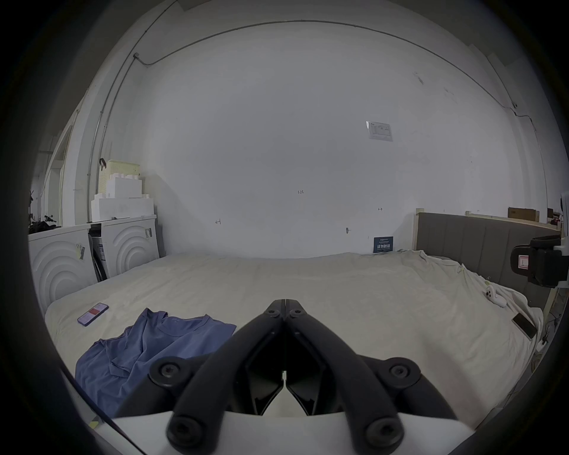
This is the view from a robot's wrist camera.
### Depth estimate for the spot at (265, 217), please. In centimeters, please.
About 120.5 centimetres.

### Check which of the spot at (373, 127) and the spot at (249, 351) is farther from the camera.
The spot at (373, 127).

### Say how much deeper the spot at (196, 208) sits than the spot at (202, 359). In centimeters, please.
About 118.8 centimetres.

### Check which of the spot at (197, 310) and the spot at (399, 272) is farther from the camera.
The spot at (399, 272).

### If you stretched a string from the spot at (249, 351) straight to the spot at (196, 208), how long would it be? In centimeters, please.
About 139.5 centimetres.

